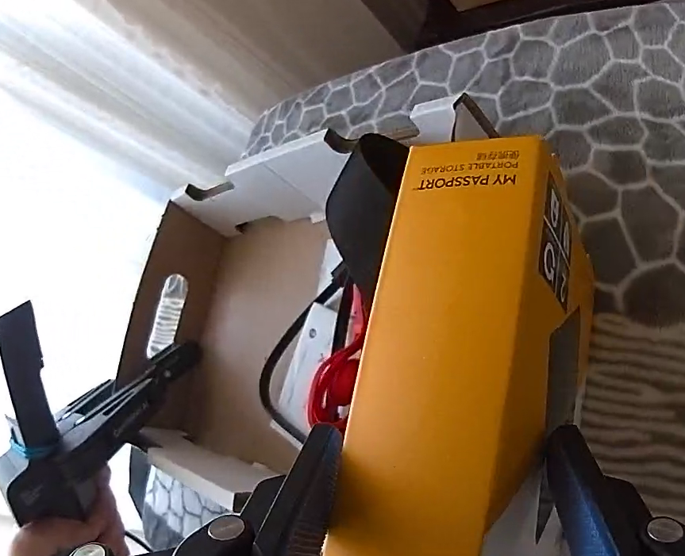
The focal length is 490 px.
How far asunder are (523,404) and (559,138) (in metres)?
0.173

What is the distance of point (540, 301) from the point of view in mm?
107

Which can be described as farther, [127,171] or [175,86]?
[127,171]

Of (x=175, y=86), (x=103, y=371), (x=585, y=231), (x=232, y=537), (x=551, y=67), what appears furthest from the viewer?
(x=103, y=371)

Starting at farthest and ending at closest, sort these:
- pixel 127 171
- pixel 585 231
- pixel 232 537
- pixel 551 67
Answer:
pixel 127 171, pixel 551 67, pixel 585 231, pixel 232 537

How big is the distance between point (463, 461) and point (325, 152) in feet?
0.621

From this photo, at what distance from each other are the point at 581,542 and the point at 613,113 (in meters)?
0.208

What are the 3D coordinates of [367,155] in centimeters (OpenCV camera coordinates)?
(1.0, -5.4, 21.0)

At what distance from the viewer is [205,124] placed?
1.622 ft

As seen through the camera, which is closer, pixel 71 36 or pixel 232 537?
pixel 232 537

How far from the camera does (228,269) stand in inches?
14.69

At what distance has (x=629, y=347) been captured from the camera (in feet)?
0.540

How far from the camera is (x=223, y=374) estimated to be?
0.331 metres

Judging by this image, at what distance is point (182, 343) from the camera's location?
0.360 m

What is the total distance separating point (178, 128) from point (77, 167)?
0.126 metres

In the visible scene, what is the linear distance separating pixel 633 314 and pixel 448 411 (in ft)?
0.388

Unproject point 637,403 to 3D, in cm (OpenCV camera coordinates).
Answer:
(10.9, 4.7, 15.5)

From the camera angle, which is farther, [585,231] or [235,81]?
[235,81]

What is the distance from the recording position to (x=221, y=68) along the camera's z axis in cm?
42.7

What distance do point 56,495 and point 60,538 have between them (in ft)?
0.096

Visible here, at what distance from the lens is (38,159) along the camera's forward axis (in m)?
0.446

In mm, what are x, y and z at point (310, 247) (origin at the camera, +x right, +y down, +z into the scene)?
(-21, -20, 314)

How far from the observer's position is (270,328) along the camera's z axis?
0.312m
